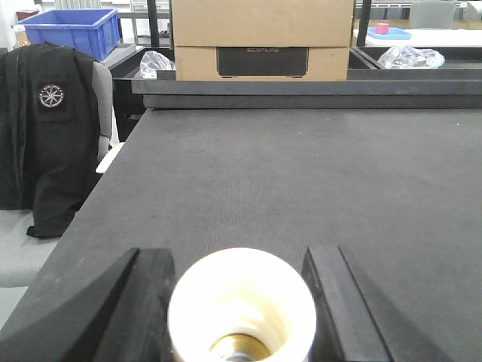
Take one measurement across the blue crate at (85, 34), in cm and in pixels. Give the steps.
True span ≈ 38.6 cm
Opposite edges: (28, 36), (118, 33)
Span in pixels = √((118 − 28)² + (36 − 33)²) = 90 px
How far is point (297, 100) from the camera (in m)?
0.982
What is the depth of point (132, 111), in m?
1.404
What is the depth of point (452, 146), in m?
0.791
